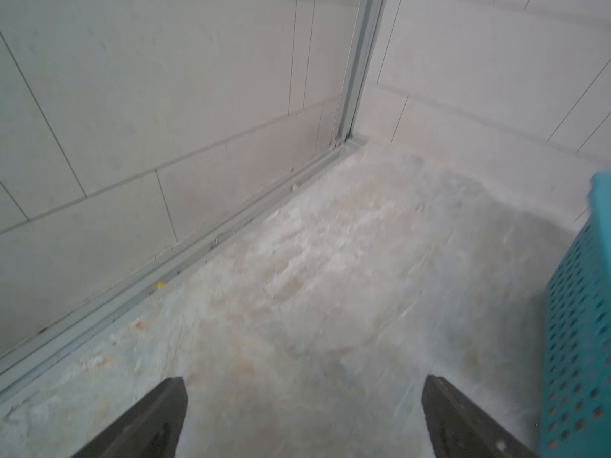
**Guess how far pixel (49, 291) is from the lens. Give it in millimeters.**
about 196 mm

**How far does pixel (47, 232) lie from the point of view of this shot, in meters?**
about 0.184 m

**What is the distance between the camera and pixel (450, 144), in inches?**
about 17.7 in

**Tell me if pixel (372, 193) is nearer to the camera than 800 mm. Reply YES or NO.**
YES

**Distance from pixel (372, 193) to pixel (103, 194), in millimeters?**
about 287 mm

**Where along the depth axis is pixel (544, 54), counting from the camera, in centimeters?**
about 34.1 cm

